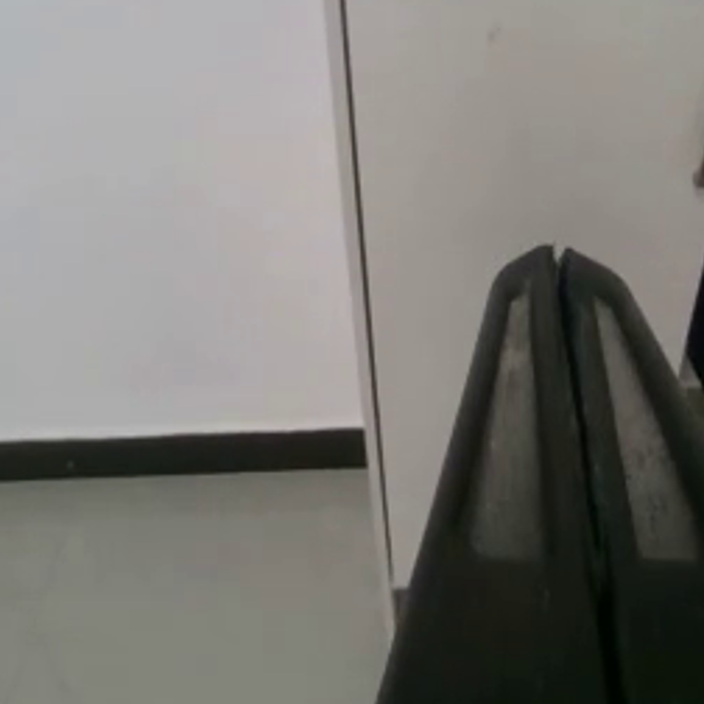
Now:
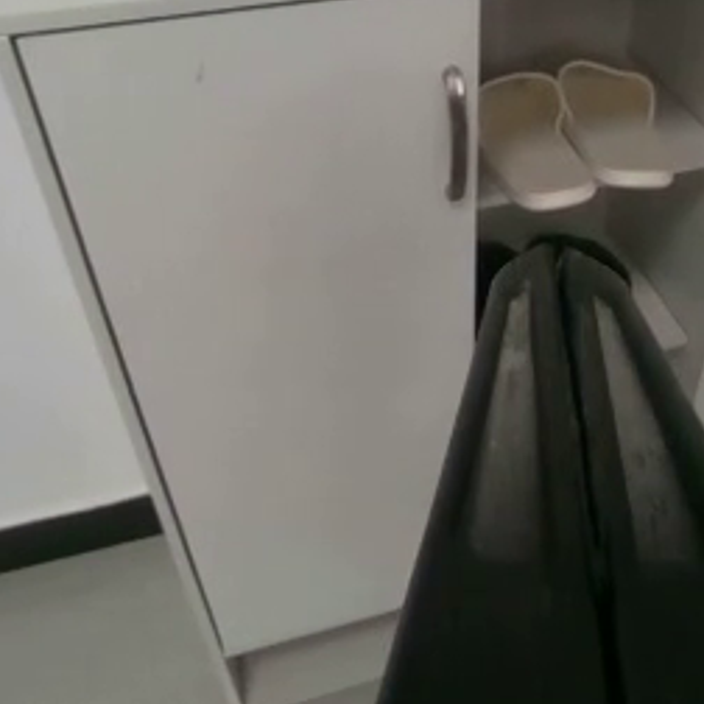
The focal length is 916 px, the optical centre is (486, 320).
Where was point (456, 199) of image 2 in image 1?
[702, 187]
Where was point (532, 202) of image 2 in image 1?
out of view
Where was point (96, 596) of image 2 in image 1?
[282, 513]
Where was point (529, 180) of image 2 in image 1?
out of view
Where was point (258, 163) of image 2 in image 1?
[527, 125]
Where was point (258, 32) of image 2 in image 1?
[553, 2]
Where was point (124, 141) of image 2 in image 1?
[415, 87]
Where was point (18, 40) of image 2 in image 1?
out of view
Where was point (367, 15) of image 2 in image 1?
out of view
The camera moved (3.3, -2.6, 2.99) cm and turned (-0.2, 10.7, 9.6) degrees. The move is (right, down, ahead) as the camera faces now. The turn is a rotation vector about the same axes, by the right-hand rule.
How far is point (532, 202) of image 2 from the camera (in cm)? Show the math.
Same point in image 1: out of view, so can't triangulate
Estimated depth ~ 68.6 cm
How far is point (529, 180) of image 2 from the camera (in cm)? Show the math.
Same point in image 1: out of view, so can't triangulate
Estimated depth ~ 70.8 cm
